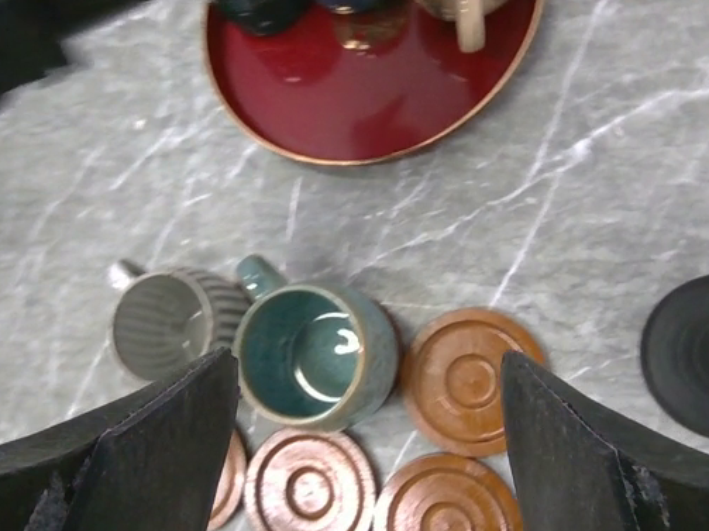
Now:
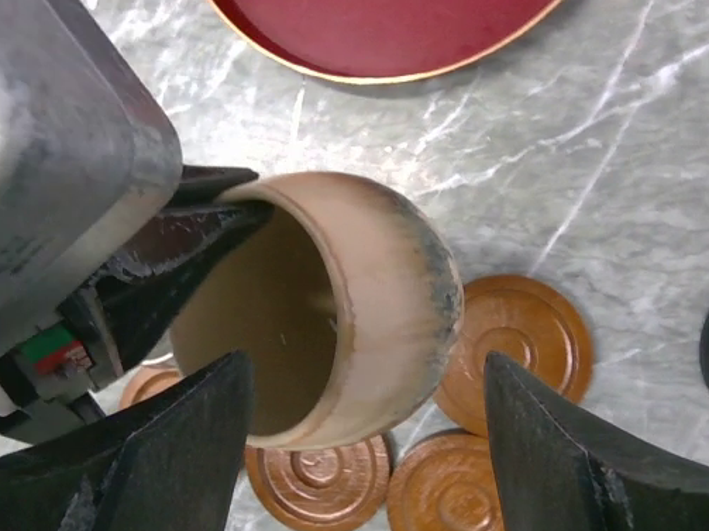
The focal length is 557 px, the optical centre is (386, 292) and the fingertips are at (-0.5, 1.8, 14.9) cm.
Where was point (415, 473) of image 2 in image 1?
[400, 498]
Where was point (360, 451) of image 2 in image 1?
[349, 478]
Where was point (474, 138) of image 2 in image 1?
[436, 204]
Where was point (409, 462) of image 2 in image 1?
[394, 487]
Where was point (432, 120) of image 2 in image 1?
[402, 192]
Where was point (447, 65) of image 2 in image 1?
[411, 146]
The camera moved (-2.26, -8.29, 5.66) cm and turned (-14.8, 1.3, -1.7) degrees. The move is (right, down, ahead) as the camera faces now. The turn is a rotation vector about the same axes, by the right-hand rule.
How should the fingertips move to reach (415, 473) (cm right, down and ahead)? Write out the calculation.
Match in image 1: (400, 498)
Lens distortion: small
With the camera's turn undone = (400, 498) rotated by (14.8, -1.3, 1.7) degrees = (383, 346)
Shift in y = 346 - 473 = -127 px
Pixels from centre = 346 - 292 = 54 px
Depth = (focal length * move down - pixels from centre * move ahead) / shift = (557 * (-8.29) - 54 * 5.66) / (-127) = (-4617.53 - 305.64) / (-127) = -4923.17 / (-127) = 38.8 cm
Right of the camera = (x - centre x) * depth / focal length = (415 - 386) * 38.8 / 557 = 2.0 cm
Down from the camera = (y - centre y) * depth / focal length = (473 - 292) * 38.8 / 557 = 12.6 cm
From the fingertips = (right, down, depth) - fingertips = (2.0, 12.6, 38.8) - (-0.5, 1.8, 14.9) = (2.5, 10.8, 23.9) cm
Between the fingers? no
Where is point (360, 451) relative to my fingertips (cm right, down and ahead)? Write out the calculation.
Match in image 1: (349, 478)
Lens distortion: small
With the camera's turn undone = (349, 478) rotated by (14.8, -1.3, 1.7) degrees = (335, 327)
Shift in y = 327 - 451 = -124 px
Pixels from centre = 327 - 292 = 35 px
Depth = (focal length * move down - pixels from centre * move ahead) / shift = (557 * (-8.29) - 35 * 5.66) / (-124) = (-4617.53 - 198.1) / (-124) = -4815.63 / (-124) = 38.8 cm
Right of the camera = (x - centre x) * depth / focal length = (360 - 386) * 38.8 / 557 = -1.8 cm
Down from the camera = (y - centre y) * depth / focal length = (451 - 292) * 38.8 / 557 = 11.1 cm
From the fingertips = (right, down, depth) - fingertips = (-1.8, 11.1, 38.8) - (-0.5, 1.8, 14.9) = (-1.3, 9.3, 23.9) cm
Between the fingers? no
